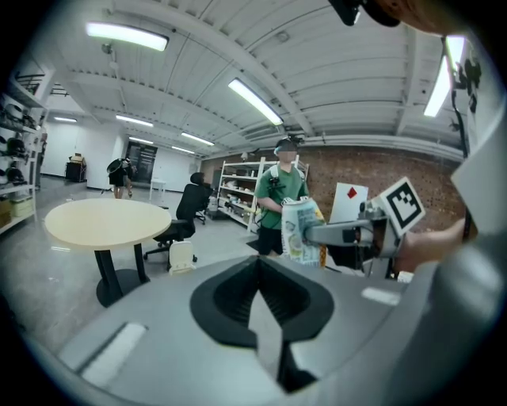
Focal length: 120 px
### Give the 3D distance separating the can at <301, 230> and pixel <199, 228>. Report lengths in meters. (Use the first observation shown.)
Taking depth into account, the can at <301, 230> and pixel <199, 228> are 2.70 m apart.

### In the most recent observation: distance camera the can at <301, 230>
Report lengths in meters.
The can at <301, 230> is at a depth of 0.19 m.

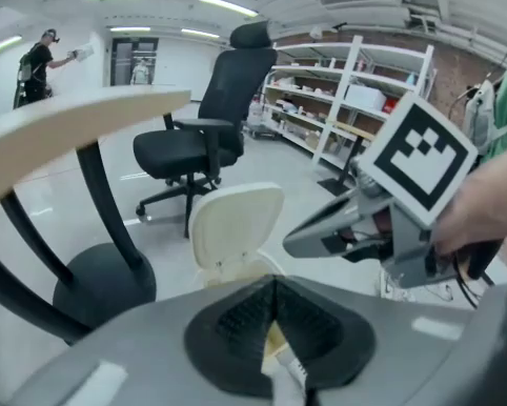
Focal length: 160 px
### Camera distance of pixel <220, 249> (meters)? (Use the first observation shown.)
The depth of pixel <220, 249> is 1.87 m.

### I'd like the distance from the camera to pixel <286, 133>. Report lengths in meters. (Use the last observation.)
The distance between the lens and pixel <286, 133> is 2.78 m.

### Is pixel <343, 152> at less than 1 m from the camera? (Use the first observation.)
No.

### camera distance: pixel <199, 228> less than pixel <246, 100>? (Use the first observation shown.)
No.

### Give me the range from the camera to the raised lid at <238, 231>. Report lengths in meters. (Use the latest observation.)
Judging by eye, the raised lid at <238, 231> is 0.31 m from the camera.

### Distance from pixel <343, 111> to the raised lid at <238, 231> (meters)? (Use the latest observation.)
As the crow flies, the raised lid at <238, 231> to pixel <343, 111> is 2.90 m.

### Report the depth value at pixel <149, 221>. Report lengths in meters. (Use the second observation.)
The z-distance from the camera to pixel <149, 221> is 0.91 m.

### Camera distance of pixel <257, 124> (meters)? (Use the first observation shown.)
From where the picture was taken, pixel <257, 124> is about 2.69 m away.

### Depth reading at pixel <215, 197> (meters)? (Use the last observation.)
Relative to the camera, pixel <215, 197> sits at a depth of 0.22 m.

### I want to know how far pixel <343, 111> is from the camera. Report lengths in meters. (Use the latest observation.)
From the lens, pixel <343, 111> is about 2.18 m away.

